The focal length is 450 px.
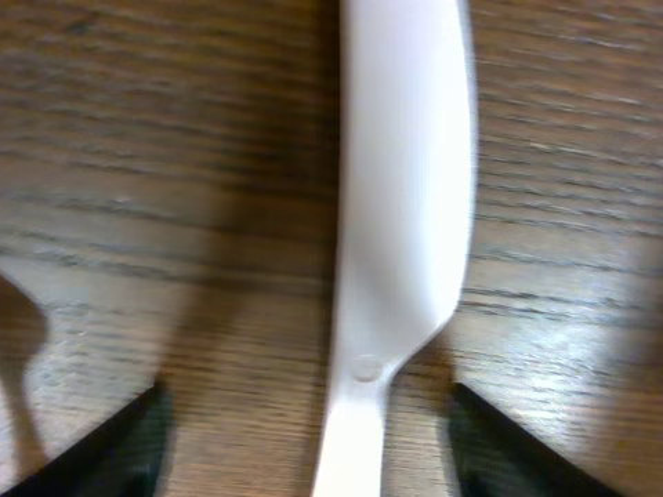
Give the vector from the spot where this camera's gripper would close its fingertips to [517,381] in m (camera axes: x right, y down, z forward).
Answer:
(0.045, -0.005, 0.003)

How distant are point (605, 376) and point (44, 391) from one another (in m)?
0.121

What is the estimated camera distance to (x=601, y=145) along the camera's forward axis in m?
0.078

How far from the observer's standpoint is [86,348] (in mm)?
88

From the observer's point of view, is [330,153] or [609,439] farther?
[609,439]

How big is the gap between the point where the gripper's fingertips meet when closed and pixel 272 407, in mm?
8

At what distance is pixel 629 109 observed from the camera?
0.248ft

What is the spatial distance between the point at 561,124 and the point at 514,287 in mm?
31

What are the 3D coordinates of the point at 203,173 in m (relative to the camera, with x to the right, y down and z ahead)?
(-0.022, -0.013, 0.075)

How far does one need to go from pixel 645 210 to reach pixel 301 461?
0.088 meters

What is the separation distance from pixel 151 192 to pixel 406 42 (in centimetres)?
4.8

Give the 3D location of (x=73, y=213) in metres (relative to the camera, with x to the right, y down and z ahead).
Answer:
(-0.045, -0.006, 0.077)

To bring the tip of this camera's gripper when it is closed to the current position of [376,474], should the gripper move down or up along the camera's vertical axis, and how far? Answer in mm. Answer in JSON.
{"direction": "down", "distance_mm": 19}

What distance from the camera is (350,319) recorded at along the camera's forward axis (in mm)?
86

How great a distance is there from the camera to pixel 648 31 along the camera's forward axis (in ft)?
0.233

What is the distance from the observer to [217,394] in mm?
95

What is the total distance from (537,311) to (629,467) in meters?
0.055

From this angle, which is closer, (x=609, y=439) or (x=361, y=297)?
(x=361, y=297)

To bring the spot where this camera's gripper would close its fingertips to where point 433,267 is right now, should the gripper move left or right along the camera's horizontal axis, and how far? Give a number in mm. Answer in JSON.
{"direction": "right", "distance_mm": 24}

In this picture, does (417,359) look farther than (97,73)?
Yes

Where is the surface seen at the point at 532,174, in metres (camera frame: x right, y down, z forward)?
(0.035, -0.013, 0.079)

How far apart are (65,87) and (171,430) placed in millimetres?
71

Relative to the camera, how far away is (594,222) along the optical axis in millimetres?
84

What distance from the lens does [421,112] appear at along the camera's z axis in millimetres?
71

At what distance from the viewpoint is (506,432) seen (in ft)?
0.233
